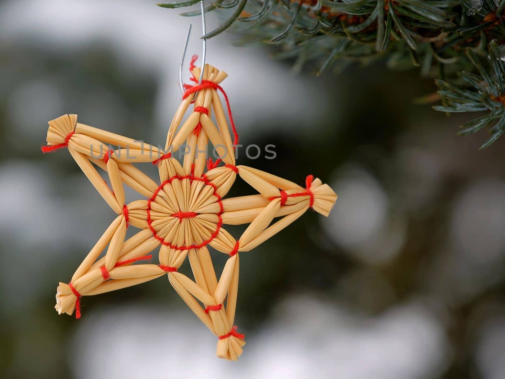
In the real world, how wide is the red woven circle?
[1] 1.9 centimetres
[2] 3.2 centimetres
1
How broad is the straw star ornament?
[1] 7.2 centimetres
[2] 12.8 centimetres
1
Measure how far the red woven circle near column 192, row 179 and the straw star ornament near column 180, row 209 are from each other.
0.8 centimetres
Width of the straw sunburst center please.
1.9 centimetres
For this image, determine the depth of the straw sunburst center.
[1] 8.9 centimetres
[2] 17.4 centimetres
2
